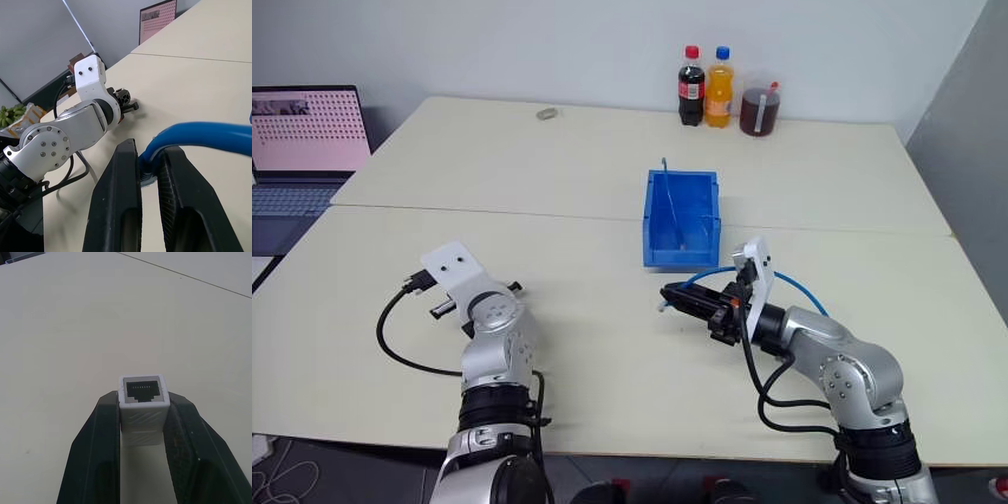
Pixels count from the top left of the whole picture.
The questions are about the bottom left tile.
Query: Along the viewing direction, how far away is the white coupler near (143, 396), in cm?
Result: ~8.2 cm
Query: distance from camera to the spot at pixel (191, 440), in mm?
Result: ~62 mm
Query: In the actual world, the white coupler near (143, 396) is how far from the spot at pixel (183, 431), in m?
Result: ~0.022 m
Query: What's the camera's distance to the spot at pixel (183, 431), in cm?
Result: ~6.6 cm
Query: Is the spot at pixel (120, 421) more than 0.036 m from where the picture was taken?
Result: yes
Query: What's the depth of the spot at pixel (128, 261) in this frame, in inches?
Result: ~12.0 in
